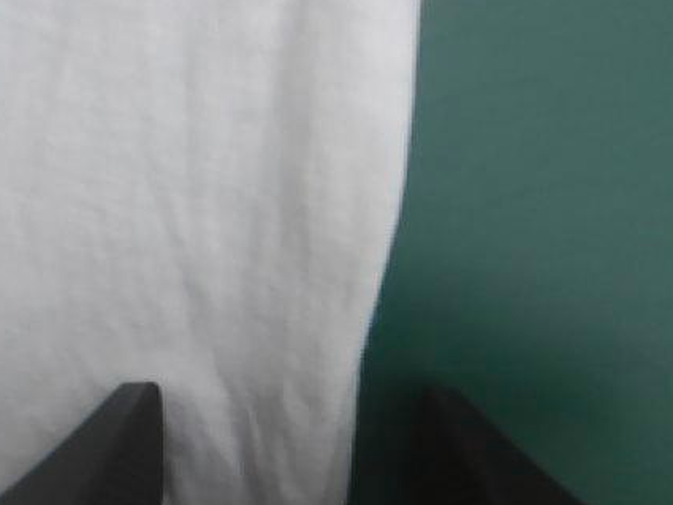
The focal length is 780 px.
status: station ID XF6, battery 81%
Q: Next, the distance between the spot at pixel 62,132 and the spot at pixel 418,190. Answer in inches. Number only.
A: 2.1
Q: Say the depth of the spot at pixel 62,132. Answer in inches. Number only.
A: 4.3
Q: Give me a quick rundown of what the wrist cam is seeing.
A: A piece of wrinkled white fabric covers the left side of the view, lying against a plain dark green surface on the right. Two dark, blurry gripper fingers stick in from the bottom edge, one over the fabric and one over the green.
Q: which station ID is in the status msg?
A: XF6
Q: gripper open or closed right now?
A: Open
